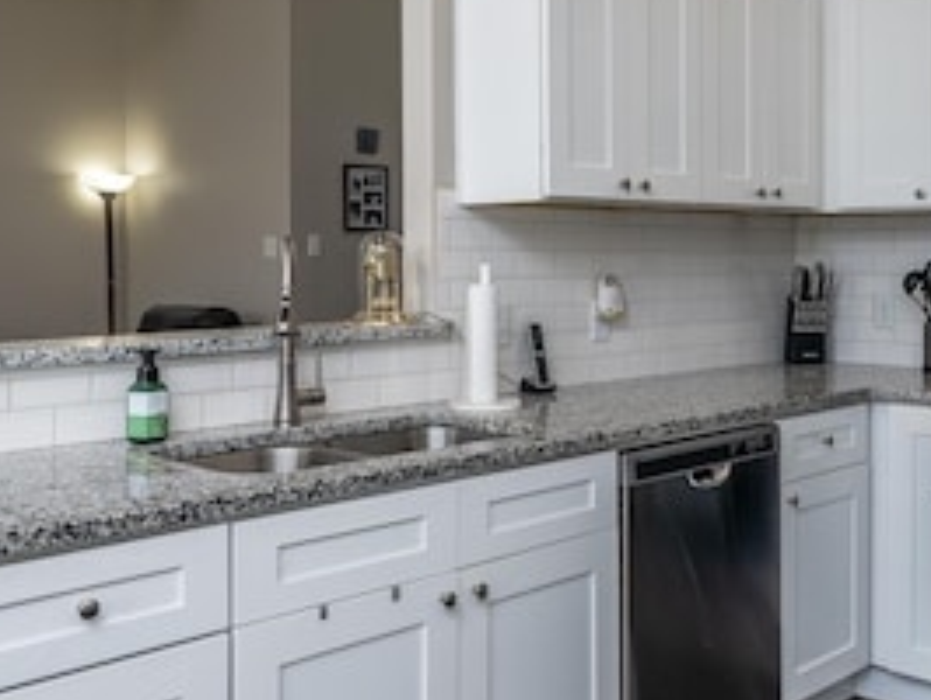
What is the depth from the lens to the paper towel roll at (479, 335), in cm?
280.3
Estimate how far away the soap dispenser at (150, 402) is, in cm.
226.6
